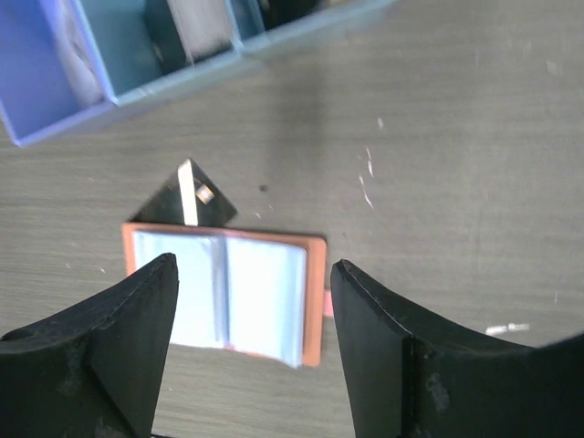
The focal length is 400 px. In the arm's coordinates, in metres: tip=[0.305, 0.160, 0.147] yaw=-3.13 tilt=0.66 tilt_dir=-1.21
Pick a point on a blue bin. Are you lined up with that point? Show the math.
Blue bin: at (134, 73)
Where the gripper would land, going straight down: (307, 195)
Offset right in the image ≈ -0.097 m
Offset up in the image ≈ 0.078 m
Image right, in the arm's axes = (cos(yaw), sin(yaw)) = (cos(-3.13), sin(-3.13)) = (-1.000, -0.012)
Image up, in the arm's axes = (-sin(yaw), cos(yaw)) = (0.012, -1.000)
Move = offset right × image right + offset up × image up = -0.097 × (-1.000, -0.012) + 0.078 × (0.012, -1.000) = (0.098, -0.077) m
Target = tip + move = (0.305, 0.160) + (0.098, -0.077) = (0.403, 0.083) m
Distance to move = √(0.098² + (-0.077)²) = 0.125 m
Lined up (within 0.02 m)? 0.125 ≥ 0.02, so no
